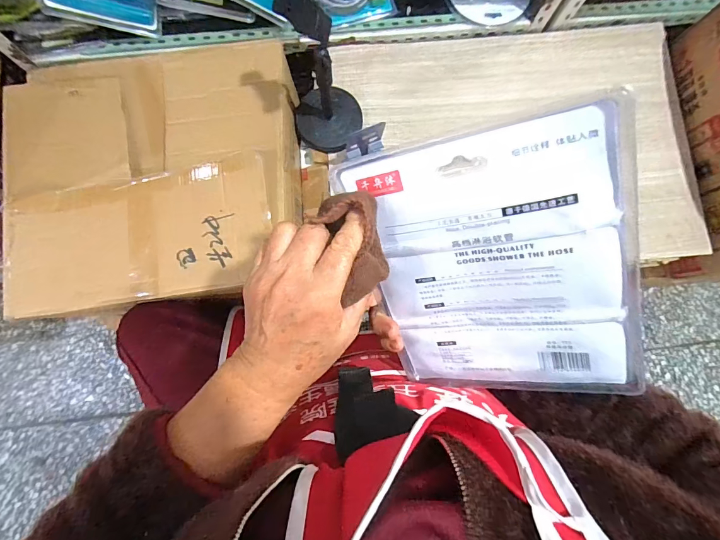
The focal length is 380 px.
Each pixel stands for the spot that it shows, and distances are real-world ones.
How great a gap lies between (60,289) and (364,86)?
0.583 meters

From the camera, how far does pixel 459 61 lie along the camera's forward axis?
65.2 cm

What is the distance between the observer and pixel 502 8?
0.641 meters

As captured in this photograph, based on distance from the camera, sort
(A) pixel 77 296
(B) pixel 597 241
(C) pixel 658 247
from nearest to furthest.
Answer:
(B) pixel 597 241, (A) pixel 77 296, (C) pixel 658 247

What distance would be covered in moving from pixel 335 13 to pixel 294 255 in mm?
548

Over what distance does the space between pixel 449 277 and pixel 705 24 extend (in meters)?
0.698

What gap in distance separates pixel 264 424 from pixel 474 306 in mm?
182

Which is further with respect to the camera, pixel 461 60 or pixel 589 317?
pixel 461 60

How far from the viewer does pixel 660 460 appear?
0.287 meters

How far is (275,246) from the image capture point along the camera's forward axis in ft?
0.881

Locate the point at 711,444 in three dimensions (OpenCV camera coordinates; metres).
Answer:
(0.260, 0.128, 0.288)

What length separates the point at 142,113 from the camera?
0.621 m

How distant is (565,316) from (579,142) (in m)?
0.126

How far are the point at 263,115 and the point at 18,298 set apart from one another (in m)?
0.466

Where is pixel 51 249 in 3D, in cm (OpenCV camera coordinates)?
(-48.2, -3.2, 57.8)

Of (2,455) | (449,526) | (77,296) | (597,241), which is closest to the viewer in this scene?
(449,526)

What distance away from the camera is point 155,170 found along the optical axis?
650 mm

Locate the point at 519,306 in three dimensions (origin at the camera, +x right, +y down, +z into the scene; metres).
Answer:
(0.122, 0.027, 0.291)

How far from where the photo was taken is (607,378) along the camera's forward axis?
0.298 meters

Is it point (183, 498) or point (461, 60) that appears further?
point (461, 60)

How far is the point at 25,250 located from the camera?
57.4 centimetres

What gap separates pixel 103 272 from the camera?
22.14 inches
